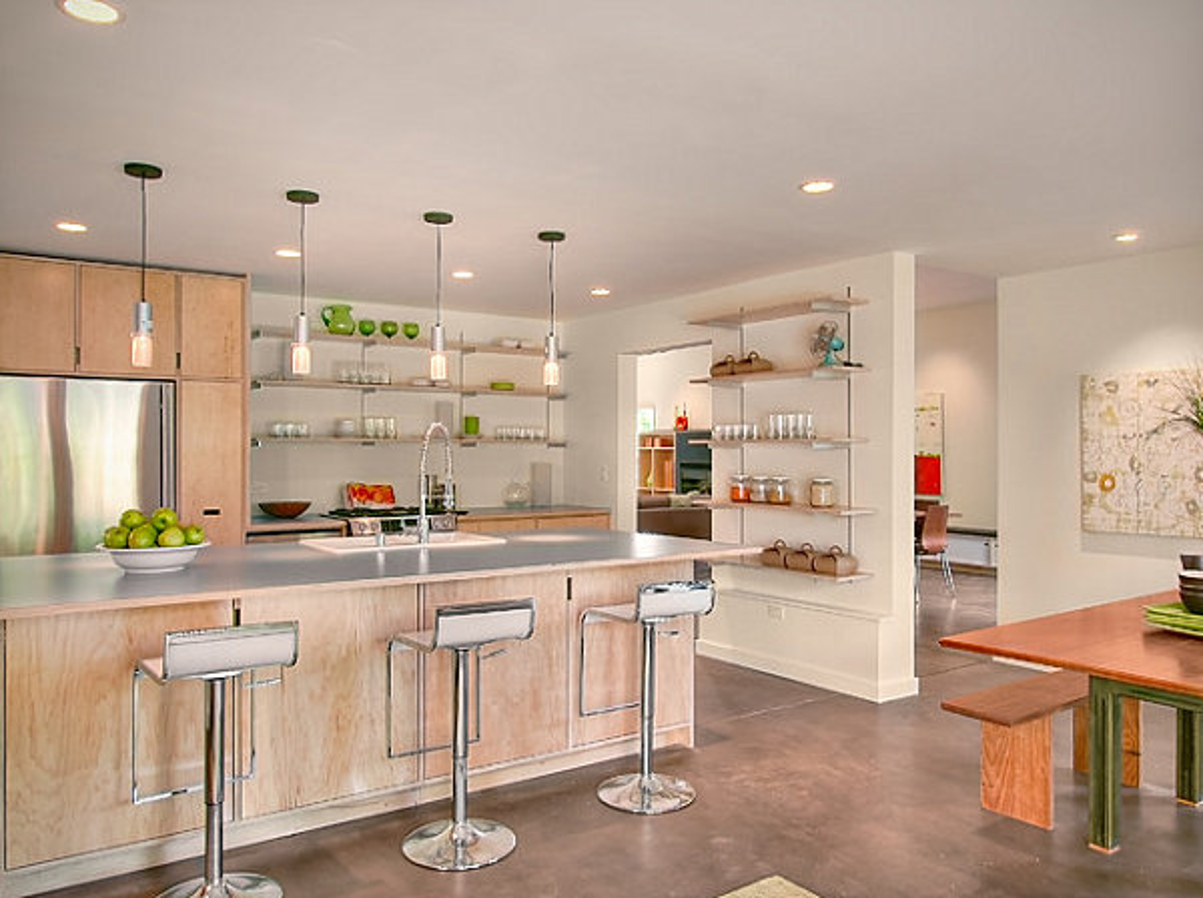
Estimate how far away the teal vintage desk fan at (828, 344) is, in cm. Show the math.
Opposite edges: (829, 321), (829, 367)
Actual size ≈ 26.8 cm
Size in the image = 367 - 321 = 46 px
Focal length ≈ 920 px
Distance = focal length × actual size / size in the image = 920 × 26.8 / 46 = 536.0 cm
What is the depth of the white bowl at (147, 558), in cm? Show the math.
Opposite edges: (98, 549), (209, 544)
Actual size ≈ 38.8 cm
Size in the image = √((209 - 98)² + (549 - 544)²) = 111 px
Distance = focal length × actual size / size in the image = 920 × 38.8 / 111 = 321.6 cm
